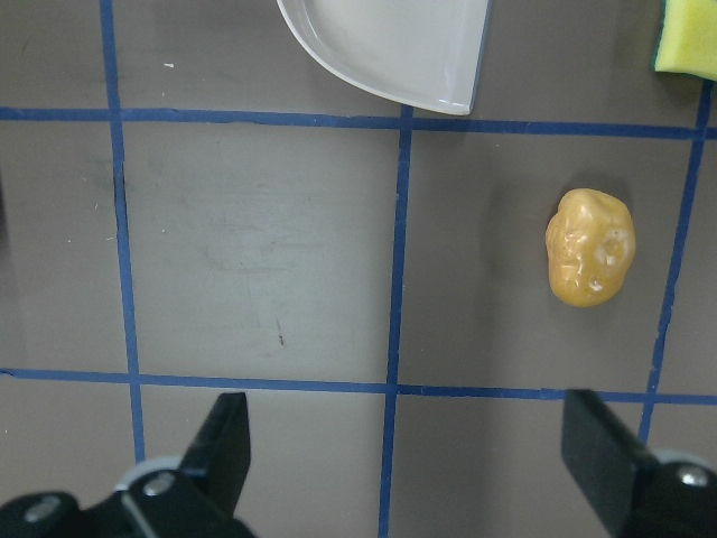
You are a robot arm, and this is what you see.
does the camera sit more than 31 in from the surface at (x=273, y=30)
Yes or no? no
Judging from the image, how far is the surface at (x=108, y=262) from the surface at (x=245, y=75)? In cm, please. around 20.2 cm
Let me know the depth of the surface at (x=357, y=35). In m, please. around 0.405 m
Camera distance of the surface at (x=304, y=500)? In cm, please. around 51.6 cm
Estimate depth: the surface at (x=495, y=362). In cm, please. around 47.7 cm
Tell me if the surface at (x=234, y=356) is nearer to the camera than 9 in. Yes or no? no
